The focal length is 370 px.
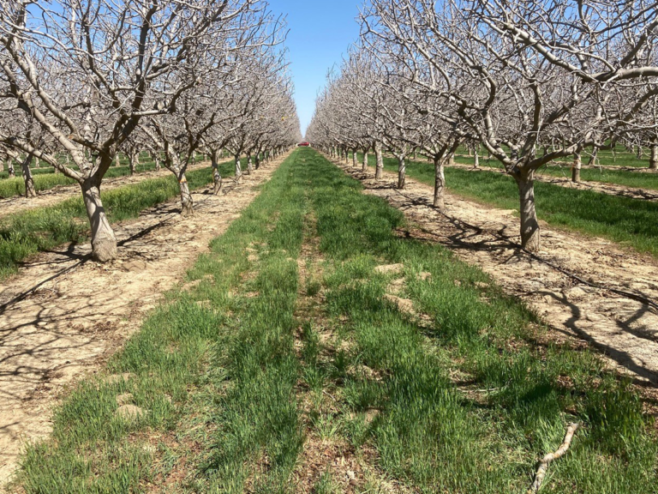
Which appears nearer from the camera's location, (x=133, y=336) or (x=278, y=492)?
(x=278, y=492)

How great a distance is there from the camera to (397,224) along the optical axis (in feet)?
30.8

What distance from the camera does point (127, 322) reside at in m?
4.62

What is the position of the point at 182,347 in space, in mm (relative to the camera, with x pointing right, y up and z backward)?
(-1466, -1011, -3684)

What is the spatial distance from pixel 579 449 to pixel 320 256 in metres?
5.32

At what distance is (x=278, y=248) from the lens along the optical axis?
24.6 ft

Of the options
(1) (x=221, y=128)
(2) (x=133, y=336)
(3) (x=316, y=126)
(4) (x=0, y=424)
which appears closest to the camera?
(4) (x=0, y=424)

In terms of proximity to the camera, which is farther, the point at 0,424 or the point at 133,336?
the point at 133,336

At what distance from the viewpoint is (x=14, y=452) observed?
8.22ft

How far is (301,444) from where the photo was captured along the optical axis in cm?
246

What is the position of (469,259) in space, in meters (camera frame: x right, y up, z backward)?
(2.59, -0.23, -6.74)

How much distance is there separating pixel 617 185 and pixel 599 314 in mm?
14605

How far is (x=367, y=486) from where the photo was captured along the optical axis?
216 centimetres

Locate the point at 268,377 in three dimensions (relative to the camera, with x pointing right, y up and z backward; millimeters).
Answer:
(-516, -1116, -3135)

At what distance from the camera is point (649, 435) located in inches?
92.0

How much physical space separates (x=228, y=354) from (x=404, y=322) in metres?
1.90

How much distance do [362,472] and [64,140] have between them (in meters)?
6.94

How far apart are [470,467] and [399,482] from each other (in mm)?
425

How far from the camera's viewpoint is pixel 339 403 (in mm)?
2930

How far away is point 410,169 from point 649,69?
2425 cm

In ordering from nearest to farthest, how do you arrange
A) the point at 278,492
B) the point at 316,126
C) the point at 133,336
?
the point at 278,492, the point at 133,336, the point at 316,126

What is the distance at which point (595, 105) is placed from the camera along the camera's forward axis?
663cm

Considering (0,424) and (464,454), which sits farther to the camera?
(0,424)
